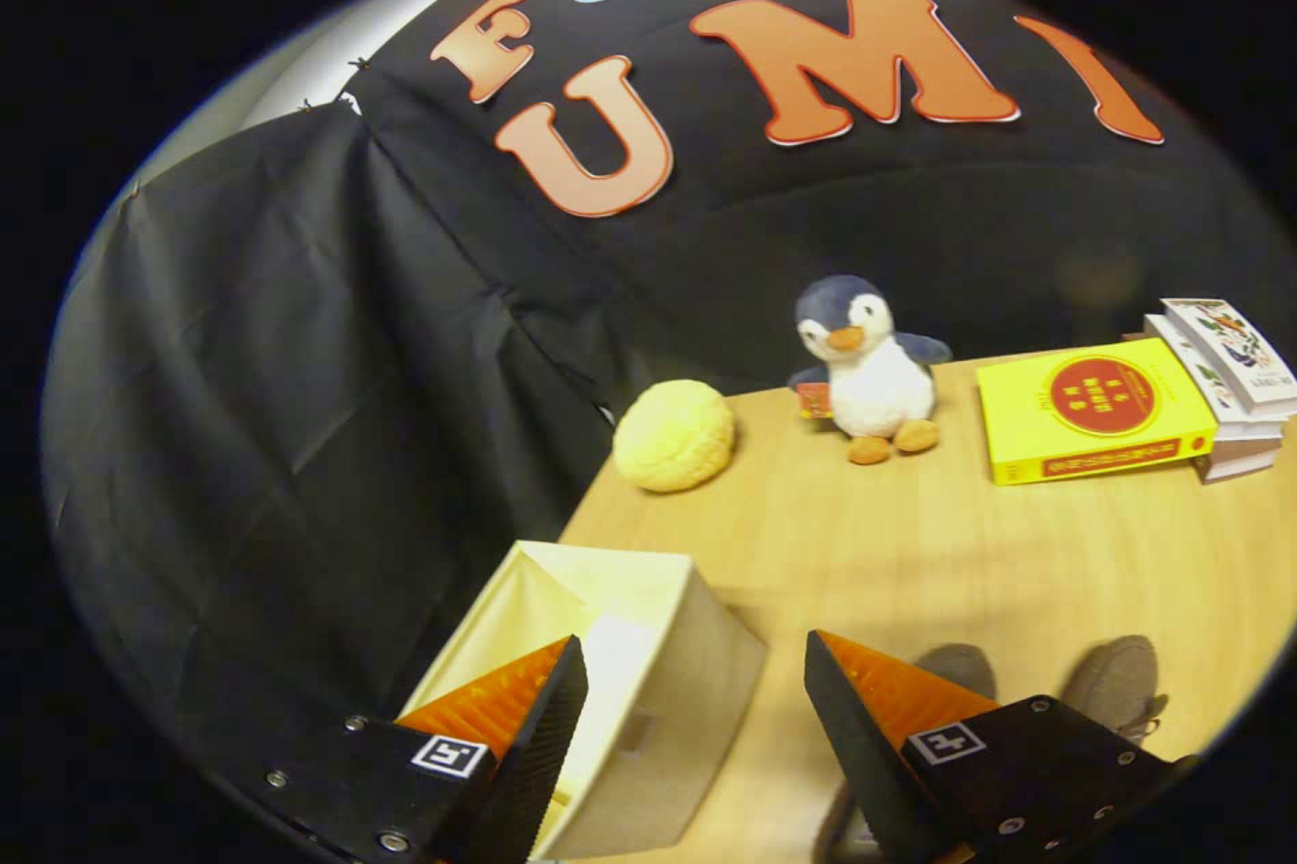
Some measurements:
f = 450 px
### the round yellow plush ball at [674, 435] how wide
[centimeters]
14.6 cm

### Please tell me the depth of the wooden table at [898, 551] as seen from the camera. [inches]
15.2 in

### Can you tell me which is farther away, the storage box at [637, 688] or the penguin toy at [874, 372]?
the penguin toy

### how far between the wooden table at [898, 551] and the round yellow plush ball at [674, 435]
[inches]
11.6 in

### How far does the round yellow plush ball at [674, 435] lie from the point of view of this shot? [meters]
0.533 m

